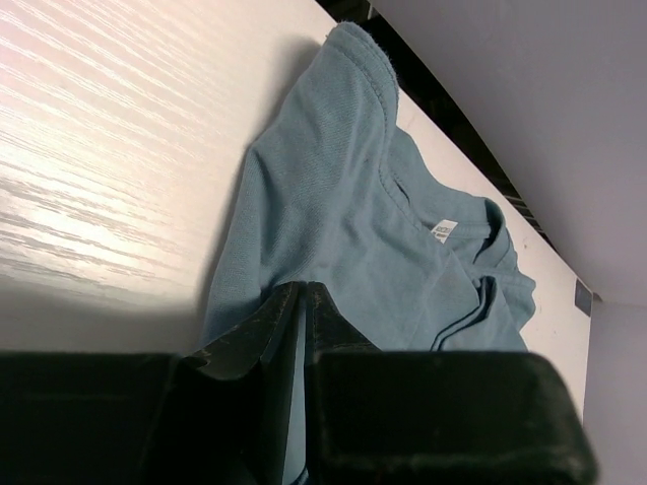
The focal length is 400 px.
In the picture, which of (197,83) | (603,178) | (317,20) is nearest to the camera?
(197,83)

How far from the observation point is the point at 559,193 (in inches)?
13.75

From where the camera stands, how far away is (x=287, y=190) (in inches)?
5.93

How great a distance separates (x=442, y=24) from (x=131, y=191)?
194 mm

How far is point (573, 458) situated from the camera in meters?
0.030

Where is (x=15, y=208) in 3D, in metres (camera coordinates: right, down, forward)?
(-0.071, -0.008, 0.090)

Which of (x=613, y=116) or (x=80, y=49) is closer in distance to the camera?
(x=80, y=49)

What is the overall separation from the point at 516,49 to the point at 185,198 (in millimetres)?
204

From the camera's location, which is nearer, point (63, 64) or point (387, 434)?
point (387, 434)

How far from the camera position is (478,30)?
21.8 centimetres

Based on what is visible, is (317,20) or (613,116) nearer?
(317,20)

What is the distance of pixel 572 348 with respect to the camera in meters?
0.488

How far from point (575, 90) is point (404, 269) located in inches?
5.98

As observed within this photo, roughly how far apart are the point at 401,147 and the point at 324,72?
0.216 feet

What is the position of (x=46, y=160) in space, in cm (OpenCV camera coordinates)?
(-6.7, -2.0, 9.4)

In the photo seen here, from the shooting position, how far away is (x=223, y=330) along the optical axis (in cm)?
13.5

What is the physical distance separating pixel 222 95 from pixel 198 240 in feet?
0.157

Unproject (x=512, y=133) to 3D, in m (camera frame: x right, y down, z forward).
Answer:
(0.138, -0.080, 0.293)

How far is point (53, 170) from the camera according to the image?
3.76 inches

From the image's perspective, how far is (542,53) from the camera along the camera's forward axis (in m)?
0.220

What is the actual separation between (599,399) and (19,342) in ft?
2.385

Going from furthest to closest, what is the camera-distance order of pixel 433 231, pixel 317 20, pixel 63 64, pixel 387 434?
pixel 433 231 > pixel 317 20 > pixel 63 64 > pixel 387 434

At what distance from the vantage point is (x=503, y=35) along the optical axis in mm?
216
